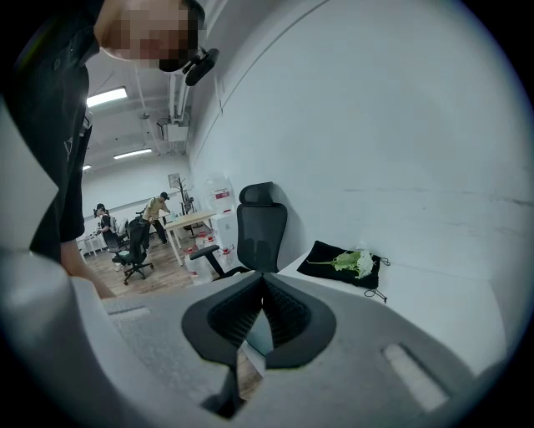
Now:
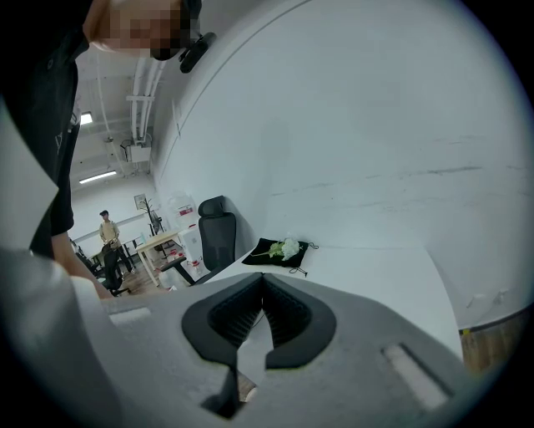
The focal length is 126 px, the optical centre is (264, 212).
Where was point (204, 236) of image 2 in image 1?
[242, 225]
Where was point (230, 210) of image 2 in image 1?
[280, 200]
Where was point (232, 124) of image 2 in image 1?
[296, 96]
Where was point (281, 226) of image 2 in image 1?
[349, 230]
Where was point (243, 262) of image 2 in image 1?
[298, 269]
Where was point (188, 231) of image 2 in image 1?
[223, 216]
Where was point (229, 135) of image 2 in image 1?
[290, 110]
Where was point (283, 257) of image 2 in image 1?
[357, 274]
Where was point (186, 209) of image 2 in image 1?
[223, 192]
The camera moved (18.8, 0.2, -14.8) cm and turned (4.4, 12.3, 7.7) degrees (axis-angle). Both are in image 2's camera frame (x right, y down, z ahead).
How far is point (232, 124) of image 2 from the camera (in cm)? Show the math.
Same point in image 1: (296, 96)
Lens distortion: too large to triangulate
Depth ~ 74.9 cm
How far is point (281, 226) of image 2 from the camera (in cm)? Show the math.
Same point in image 1: (349, 230)
Lens distortion: too large to triangulate
Depth ~ 75.2 cm
